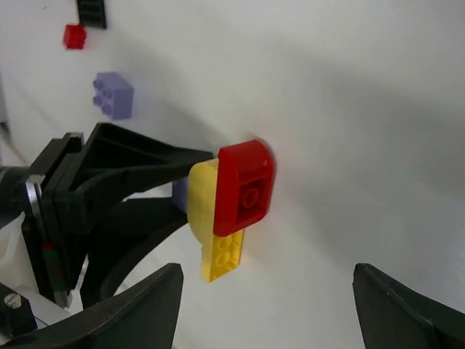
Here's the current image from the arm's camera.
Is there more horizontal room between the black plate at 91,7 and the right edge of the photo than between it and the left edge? yes
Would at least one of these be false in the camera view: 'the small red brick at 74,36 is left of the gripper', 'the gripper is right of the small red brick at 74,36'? no
